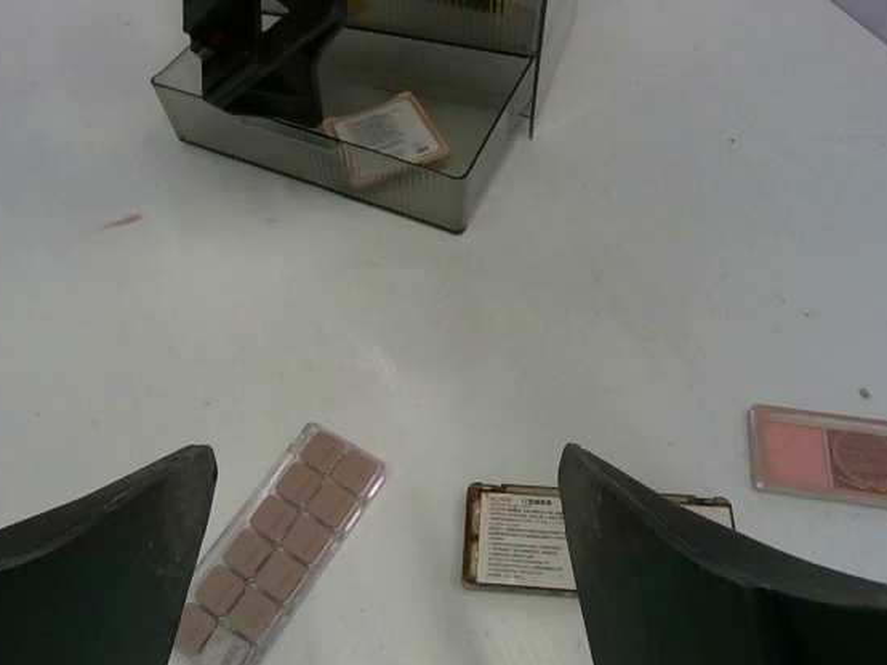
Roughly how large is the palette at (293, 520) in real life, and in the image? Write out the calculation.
Real span ~ 12.8 cm
Edges: (196, 663), (348, 441)
Span in the image = sqrt((348 - 196)**2 + (663 - 441)**2) = 269 px
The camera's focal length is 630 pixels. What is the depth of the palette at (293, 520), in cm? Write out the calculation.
Distance from the camera = focal length * real span / span in the image = 630 * 12.8 / 269 = 30.0 cm
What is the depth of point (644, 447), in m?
0.334
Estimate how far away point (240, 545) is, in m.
0.312
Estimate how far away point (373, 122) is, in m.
0.449
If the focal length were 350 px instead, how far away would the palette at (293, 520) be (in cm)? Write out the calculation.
Distance from the camera = focal length * real span / span in the image = 350 * 12.8 / 269 = 16.7 cm
